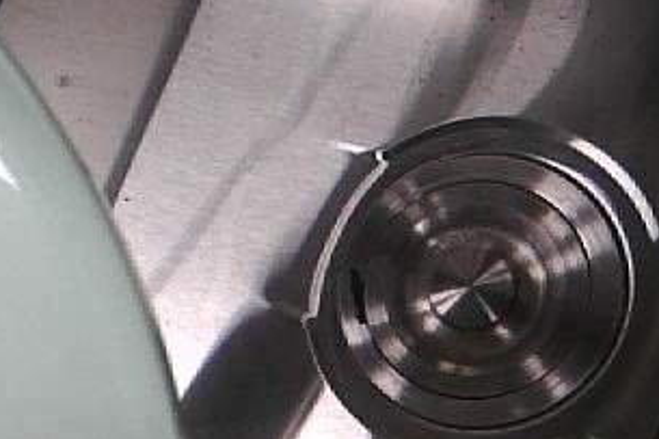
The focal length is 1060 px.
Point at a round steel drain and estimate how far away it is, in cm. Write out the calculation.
Pixel: (478, 271)
Opposite edges: (338, 237), (623, 332)
Size in pixels = √((623 − 338)² + (332 − 237)²) = 300 px
Physical size ≈ 11.5 cm
Distance from the camera = focal length × physical size ÷ size in pixels = 1060 × 11.5 ÷ 300 = 40.6 cm
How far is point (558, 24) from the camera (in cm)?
40.9
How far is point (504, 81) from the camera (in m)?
0.413
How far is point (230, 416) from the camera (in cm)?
43.8
